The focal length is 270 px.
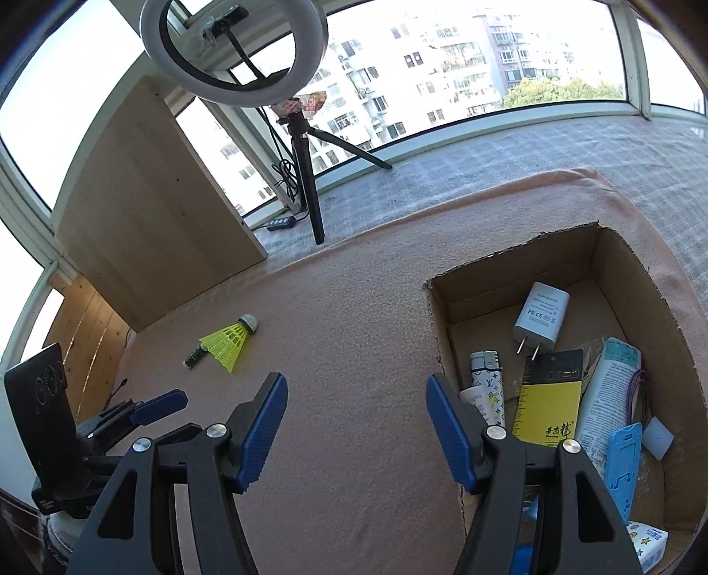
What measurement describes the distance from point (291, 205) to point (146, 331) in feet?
1.727

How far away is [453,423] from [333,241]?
1.119 feet

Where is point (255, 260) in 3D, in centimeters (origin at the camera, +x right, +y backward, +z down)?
(-17.5, -45.1, -8.2)

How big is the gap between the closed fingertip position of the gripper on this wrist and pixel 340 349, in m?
0.146

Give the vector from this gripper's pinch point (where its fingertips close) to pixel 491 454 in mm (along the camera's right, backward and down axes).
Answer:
(40, 63, 8)

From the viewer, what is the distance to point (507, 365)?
0.186m

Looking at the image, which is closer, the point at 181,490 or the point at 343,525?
the point at 343,525

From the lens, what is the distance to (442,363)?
0.152 meters

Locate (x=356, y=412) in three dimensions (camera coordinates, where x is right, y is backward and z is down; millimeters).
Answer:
(1, -229, 93)

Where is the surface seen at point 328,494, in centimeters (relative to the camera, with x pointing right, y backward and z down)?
(-2.3, -19.4, 16.1)

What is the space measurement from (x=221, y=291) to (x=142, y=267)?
22.5 cm

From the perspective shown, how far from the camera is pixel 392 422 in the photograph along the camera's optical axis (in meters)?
0.210

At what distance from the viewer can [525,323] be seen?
0.172 meters

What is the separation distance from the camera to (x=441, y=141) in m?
0.413

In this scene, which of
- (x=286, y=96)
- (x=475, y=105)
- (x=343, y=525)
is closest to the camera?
(x=343, y=525)

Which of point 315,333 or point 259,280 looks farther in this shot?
point 259,280

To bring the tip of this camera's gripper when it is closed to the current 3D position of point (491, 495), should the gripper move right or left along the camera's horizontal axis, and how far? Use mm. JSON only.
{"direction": "right", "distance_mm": 32}

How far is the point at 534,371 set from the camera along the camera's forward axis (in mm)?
167

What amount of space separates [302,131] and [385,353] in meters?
0.322

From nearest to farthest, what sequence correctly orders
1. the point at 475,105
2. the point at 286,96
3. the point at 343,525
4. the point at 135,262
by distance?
1. the point at 343,525
2. the point at 286,96
3. the point at 475,105
4. the point at 135,262

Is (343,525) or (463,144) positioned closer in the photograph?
(343,525)

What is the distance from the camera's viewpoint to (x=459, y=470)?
6.8 centimetres

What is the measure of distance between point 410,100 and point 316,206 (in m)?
0.280

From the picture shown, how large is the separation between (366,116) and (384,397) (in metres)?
0.469

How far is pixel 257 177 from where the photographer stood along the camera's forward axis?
476 millimetres

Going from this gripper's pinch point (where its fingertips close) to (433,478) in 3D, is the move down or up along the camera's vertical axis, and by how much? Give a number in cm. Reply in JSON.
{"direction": "down", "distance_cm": 9.2}

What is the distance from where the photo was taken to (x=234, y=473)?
61 millimetres
